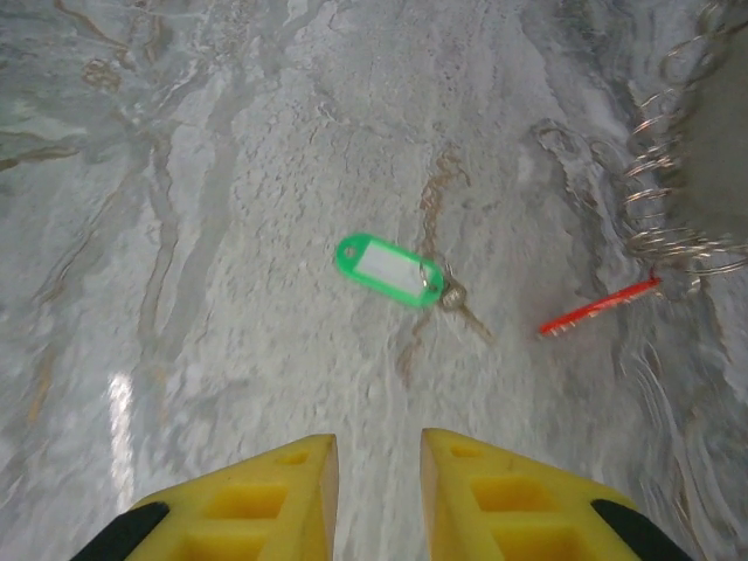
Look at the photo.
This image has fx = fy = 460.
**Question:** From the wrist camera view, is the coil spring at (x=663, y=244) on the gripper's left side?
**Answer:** no

